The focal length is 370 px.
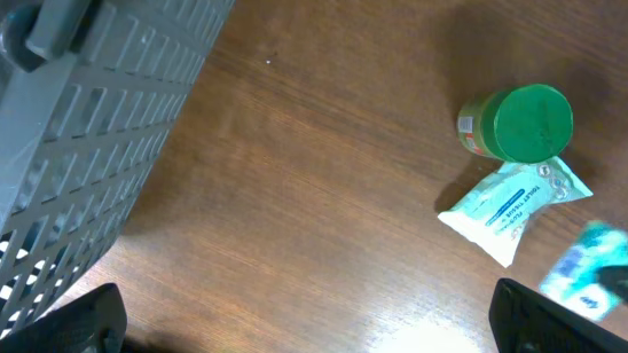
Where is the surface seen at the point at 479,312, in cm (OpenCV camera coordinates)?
(18.4, 15.1, 41.4)

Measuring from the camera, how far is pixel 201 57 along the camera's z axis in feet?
1.123

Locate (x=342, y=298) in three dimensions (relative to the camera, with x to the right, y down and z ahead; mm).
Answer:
(31, 135, 415)

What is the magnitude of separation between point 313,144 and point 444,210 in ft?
0.512

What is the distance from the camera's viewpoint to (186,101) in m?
0.386

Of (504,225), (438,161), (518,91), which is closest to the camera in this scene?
(518,91)

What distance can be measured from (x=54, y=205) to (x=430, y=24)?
357 millimetres

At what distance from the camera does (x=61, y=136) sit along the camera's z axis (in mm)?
169

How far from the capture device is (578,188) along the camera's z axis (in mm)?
353

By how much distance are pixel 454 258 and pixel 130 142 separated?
33.8cm

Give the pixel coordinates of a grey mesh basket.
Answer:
[57, 135]

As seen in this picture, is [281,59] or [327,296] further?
[327,296]

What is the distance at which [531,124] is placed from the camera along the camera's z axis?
0.999 feet

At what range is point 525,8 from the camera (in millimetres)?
372

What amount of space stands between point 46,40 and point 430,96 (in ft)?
1.107

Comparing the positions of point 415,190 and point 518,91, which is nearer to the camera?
point 518,91

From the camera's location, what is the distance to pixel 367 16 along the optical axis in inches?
14.76

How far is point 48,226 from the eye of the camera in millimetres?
206
